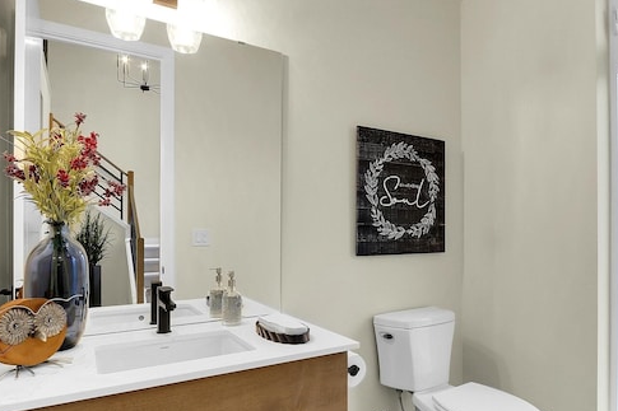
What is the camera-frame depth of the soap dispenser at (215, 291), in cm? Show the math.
Edges: (218, 267), (213, 317)
Actual span across the line of sight ≈ 19.7 cm
Apparent span = √((218 - 213)² + (317 - 267)²) = 50 px
Focal length ≈ 440 px
Depth = focal length · actual span / apparent span = 440 · 19.7 / 50 = 173.4 cm
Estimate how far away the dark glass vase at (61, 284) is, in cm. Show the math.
Edges: (61, 222), (61, 350)
Actual span across the line of sight ≈ 37.3 cm
Apparent span = 350 - 222 = 128 px
Depth = focal length · actual span / apparent span = 440 · 37.3 / 128 = 128.2 cm
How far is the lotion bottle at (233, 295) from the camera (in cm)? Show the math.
Edges: (234, 271), (231, 325)
Actual span across the line of sight ≈ 20.5 cm
Apparent span = √((234 - 231)² + (325 - 271)²) = 54 px
Depth = focal length · actual span / apparent span = 440 · 20.5 / 54 = 167.0 cm
